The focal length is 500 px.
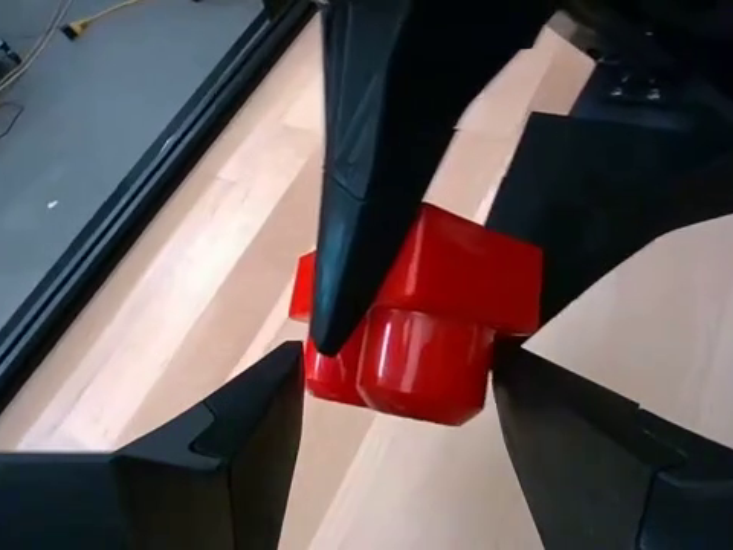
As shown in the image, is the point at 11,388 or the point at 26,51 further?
the point at 26,51

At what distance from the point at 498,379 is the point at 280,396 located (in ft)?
0.152

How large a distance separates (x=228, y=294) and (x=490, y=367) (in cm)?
26.7

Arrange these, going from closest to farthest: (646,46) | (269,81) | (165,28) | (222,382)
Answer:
(646,46) < (222,382) < (269,81) < (165,28)

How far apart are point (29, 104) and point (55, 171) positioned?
691mm

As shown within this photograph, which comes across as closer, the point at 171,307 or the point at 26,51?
the point at 171,307

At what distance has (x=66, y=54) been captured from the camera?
2.670 meters

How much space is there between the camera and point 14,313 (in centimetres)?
169.8

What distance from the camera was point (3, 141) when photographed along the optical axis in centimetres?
234.7

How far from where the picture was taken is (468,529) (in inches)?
9.15

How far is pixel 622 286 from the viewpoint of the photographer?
0.909ft

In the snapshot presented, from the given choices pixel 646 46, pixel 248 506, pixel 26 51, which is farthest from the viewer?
pixel 26 51

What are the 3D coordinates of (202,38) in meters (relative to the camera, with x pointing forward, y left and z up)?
(2.404, 0.812, 1.165)

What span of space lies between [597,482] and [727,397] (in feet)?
0.721

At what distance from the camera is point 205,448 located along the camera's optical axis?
0.060 meters

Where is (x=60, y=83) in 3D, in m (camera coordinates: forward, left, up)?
(2.520, 1.616, 1.011)

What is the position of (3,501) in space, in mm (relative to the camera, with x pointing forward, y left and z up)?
(35, 27, -17)

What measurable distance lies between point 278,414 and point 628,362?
9.07 inches

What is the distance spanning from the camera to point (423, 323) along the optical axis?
0.302ft

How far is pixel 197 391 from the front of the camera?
0.995 feet

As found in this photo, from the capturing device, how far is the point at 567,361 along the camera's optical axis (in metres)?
0.263
